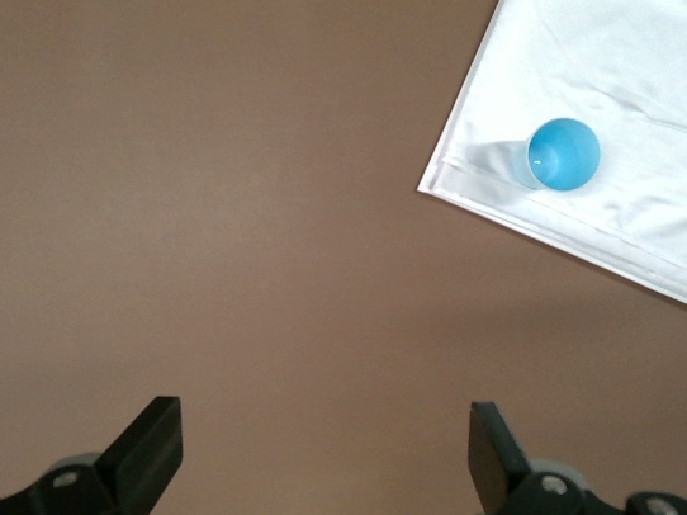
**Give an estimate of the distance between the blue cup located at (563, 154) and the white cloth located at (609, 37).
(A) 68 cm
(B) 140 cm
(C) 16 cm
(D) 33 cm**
(C)

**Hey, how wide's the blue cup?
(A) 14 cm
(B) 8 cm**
(B)

